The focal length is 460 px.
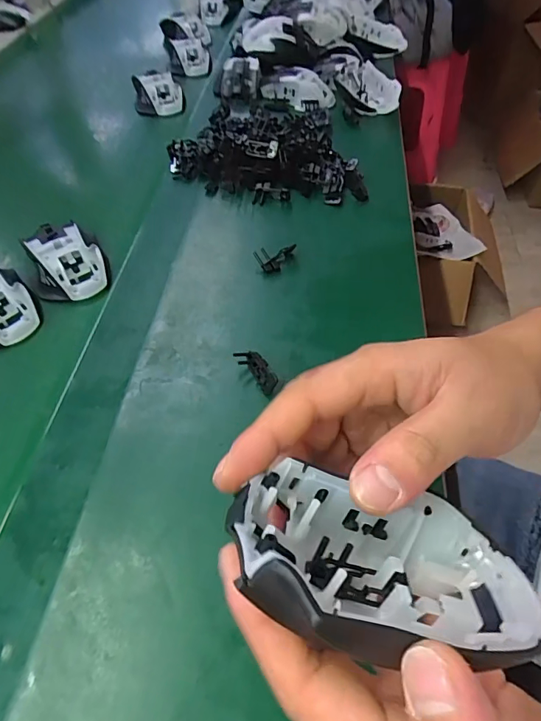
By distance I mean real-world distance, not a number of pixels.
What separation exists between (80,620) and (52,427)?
138 millimetres

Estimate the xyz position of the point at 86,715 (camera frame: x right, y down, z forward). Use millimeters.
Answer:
(-99, 192, 247)

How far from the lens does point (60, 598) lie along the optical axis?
278 mm

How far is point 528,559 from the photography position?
364 millimetres

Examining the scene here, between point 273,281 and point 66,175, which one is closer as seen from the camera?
point 273,281

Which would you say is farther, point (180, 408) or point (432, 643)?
point (180, 408)

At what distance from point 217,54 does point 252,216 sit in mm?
441

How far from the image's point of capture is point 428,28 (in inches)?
47.39

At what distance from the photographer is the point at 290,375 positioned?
39.6 centimetres

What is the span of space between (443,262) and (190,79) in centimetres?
78.2

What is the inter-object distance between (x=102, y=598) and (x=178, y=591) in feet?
0.153

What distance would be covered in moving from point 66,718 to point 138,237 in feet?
1.309

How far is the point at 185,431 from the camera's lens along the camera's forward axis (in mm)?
352

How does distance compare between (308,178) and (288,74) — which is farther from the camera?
(288,74)

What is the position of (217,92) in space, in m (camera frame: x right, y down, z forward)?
(-0.076, -0.383, 0.654)

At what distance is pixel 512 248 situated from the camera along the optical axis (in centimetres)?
149.2

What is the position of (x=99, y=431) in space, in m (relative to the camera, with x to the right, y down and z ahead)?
(-0.129, 0.054, 0.345)

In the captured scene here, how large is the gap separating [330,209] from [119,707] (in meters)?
0.480

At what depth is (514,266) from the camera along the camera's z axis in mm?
1463

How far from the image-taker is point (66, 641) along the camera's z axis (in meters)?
0.266

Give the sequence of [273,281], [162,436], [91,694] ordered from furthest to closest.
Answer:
[273,281] > [162,436] > [91,694]

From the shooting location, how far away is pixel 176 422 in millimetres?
356

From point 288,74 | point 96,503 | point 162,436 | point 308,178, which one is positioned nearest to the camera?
point 96,503
